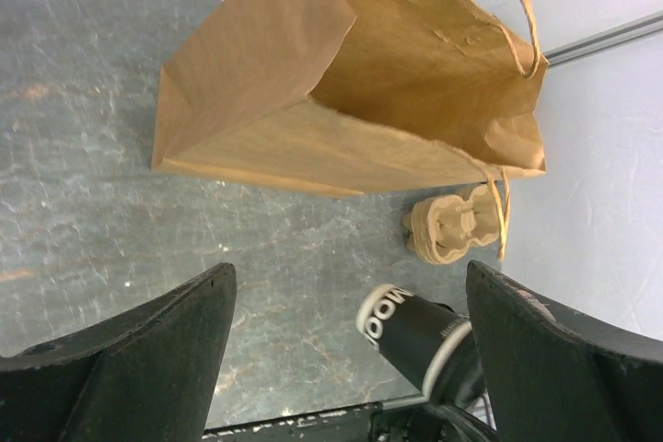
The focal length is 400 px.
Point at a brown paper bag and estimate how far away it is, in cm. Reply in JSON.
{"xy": [322, 59], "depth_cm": 21.1}
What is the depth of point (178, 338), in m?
0.100
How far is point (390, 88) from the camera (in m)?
0.456
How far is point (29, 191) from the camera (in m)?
0.363
